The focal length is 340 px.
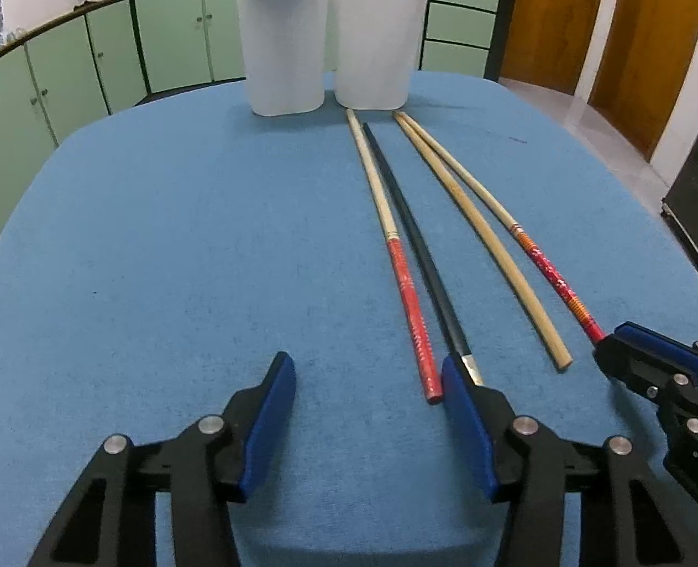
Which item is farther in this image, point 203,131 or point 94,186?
point 203,131

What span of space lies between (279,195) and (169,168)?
0.334ft

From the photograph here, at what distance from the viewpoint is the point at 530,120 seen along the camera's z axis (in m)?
0.287

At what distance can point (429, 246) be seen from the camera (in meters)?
0.167

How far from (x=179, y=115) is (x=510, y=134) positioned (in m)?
0.317

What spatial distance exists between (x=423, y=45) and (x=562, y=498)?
1.978m

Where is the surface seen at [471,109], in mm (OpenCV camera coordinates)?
(118, -172, 287)

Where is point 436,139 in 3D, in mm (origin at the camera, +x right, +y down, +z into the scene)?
(66, -111, 239)

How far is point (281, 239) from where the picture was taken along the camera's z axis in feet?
0.556

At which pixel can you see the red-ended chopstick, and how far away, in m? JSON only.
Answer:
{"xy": [410, 303], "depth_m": 0.141}

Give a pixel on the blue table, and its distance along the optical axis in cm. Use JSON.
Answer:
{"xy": [145, 248], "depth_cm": 16.7}

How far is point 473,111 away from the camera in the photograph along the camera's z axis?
283mm

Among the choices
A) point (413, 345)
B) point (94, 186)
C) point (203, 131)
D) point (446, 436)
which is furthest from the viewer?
point (203, 131)

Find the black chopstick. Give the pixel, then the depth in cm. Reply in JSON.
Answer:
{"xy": [433, 276], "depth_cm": 15.1}

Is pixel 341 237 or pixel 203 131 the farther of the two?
pixel 203 131

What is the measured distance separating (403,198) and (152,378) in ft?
0.515

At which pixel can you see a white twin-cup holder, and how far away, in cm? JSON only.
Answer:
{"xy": [375, 43], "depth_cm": 21.9}

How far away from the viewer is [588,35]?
5.136 ft

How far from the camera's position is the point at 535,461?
0.061 meters

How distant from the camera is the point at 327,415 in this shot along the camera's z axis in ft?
0.378

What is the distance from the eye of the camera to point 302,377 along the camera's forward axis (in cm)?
12.5
